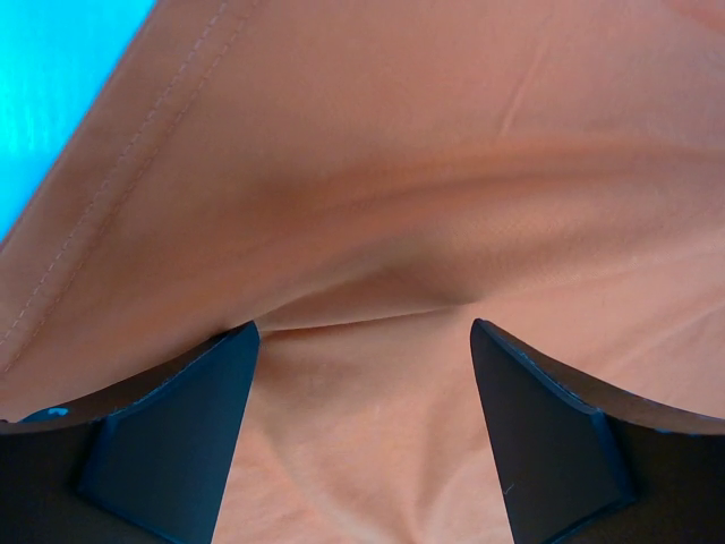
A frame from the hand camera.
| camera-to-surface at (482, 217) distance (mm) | 155 |
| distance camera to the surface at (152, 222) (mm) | 123 |
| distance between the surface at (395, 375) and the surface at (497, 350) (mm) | 59 |
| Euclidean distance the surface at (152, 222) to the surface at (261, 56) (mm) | 54 |
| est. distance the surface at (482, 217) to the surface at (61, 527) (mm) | 139 |
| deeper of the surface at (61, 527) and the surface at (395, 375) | surface at (395, 375) |
